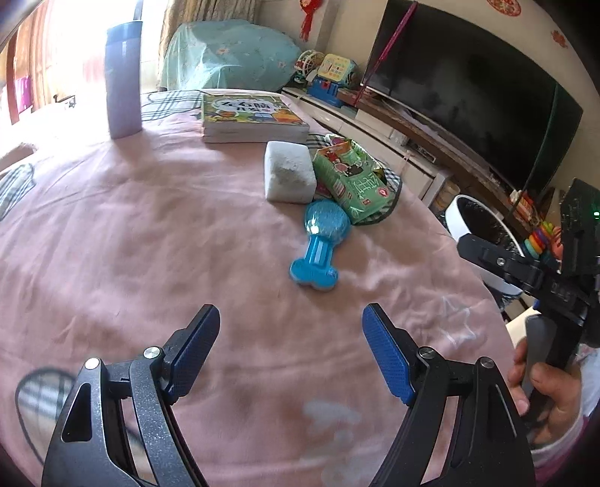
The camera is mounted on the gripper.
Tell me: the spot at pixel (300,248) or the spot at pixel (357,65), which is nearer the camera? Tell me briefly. The spot at pixel (300,248).
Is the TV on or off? It looks off
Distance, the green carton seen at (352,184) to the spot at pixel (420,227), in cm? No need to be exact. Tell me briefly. Approximately 11 cm.
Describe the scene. Black gripper jaws with blue pads reach over a table covered in a pink cloth. On it are a shiny blue bone-ended object, a whitish block, a green package, some thick books and a tall bluish cylinder. Behind are a large TV on a low cabinet and something draped in a light blue cover, while a hand holds another black device at the right.
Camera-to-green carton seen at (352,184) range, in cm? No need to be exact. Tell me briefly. About 22 cm from the camera.
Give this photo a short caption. Gripper facing a cluttered cloth-covered table
